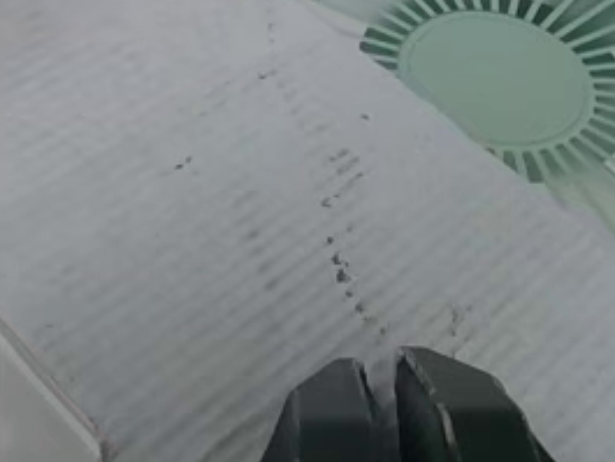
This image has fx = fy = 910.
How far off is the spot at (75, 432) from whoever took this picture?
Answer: Around 94mm.
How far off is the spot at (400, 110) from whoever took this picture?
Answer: Around 133mm.
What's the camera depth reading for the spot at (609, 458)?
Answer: Around 100mm.
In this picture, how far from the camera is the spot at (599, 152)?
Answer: Around 133mm.
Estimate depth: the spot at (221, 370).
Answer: Around 102mm.
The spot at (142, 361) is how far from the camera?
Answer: Around 101mm.
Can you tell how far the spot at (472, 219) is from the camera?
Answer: Around 121mm.
